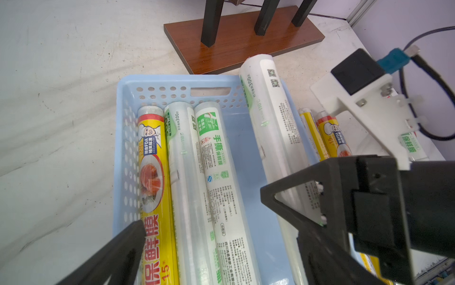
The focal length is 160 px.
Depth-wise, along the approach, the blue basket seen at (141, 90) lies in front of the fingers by 6.5 in.
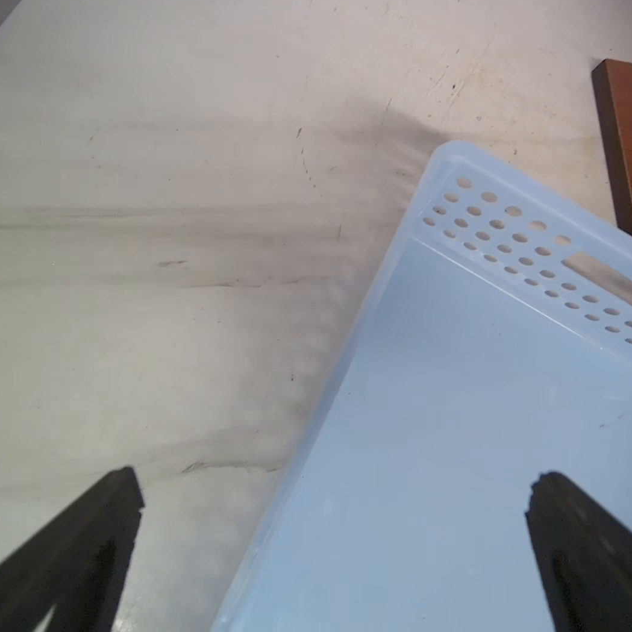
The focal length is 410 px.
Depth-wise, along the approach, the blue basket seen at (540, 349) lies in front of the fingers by 6.1 in.
